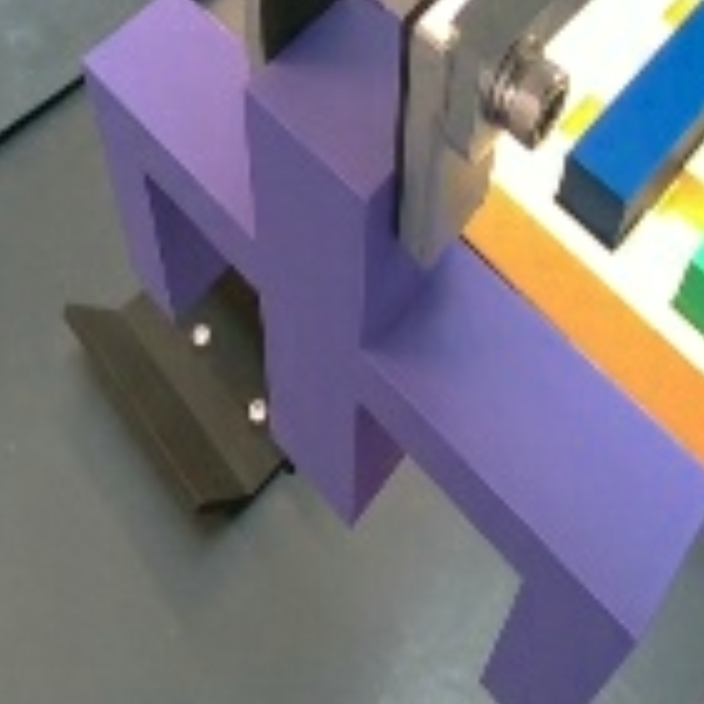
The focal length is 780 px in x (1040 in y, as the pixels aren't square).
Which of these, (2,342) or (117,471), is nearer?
(117,471)

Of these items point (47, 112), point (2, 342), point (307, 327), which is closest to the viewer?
point (307, 327)

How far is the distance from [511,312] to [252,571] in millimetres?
260

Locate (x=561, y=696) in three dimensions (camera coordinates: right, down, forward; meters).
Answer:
(0.044, 0.054, 0.167)

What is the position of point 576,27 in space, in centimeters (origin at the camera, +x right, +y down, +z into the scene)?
(13.7, -14.9, 47.5)

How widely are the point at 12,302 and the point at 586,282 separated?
12.99 inches

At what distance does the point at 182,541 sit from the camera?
398mm

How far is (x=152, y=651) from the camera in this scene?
37.5cm

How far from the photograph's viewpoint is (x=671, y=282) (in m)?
0.40

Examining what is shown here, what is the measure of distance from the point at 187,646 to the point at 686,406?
0.858ft

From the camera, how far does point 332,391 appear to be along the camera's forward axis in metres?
0.18

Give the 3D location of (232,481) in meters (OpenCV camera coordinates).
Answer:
(-0.061, 0.049, 0.398)

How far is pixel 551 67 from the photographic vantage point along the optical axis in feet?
0.36

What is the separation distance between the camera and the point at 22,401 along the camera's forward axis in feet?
1.42

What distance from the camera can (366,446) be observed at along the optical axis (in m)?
0.19

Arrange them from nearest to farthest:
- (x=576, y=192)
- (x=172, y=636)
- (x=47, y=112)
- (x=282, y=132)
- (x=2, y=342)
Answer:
1. (x=282, y=132)
2. (x=172, y=636)
3. (x=576, y=192)
4. (x=2, y=342)
5. (x=47, y=112)

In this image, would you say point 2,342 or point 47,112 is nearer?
point 2,342

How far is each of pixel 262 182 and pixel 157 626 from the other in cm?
27.3

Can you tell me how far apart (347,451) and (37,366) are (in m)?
0.31

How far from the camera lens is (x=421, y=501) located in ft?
1.33

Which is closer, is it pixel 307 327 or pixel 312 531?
pixel 307 327

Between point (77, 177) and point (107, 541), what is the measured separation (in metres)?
0.20

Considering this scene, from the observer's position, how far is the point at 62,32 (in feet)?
1.71
